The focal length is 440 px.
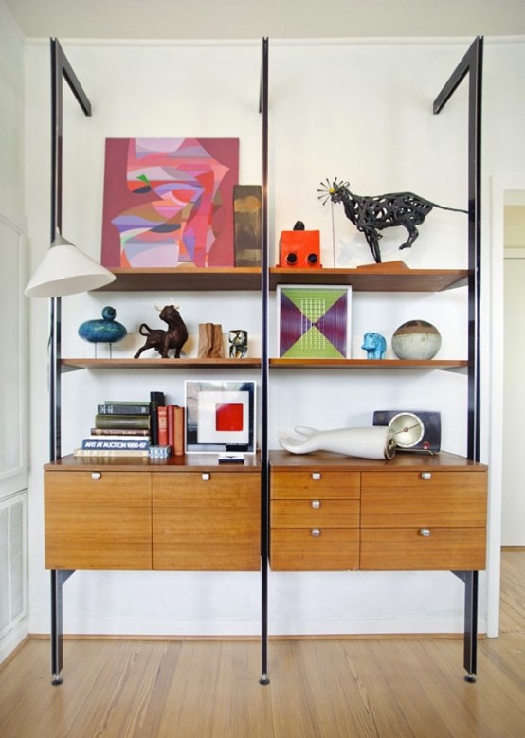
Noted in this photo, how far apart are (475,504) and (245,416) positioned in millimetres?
1015

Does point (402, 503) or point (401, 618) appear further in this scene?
point (401, 618)

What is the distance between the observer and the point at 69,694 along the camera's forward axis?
1705 mm

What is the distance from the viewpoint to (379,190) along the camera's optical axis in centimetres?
215

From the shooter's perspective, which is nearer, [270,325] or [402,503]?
[402,503]

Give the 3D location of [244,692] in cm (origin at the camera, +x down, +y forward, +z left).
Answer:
(127, 171, 7)

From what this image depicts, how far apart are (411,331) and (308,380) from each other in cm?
53

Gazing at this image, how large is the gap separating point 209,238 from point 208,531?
1329mm

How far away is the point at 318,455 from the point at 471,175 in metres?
1.38

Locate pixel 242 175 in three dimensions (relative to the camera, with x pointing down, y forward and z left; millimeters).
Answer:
(-949, 2143, 100)

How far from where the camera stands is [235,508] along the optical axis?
1723 mm

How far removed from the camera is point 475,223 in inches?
72.8

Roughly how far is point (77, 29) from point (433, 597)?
10.6 feet

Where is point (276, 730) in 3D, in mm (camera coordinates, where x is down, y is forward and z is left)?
(1260, 1520, -48)

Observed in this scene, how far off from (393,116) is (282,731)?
2660 millimetres

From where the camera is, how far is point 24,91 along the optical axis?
6.99 ft

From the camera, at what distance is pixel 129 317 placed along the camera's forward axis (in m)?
2.14

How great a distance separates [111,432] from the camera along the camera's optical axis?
1.92 meters

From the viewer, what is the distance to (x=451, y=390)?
216 centimetres

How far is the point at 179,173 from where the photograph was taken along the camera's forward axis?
2.12m

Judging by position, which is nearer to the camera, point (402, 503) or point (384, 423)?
point (402, 503)
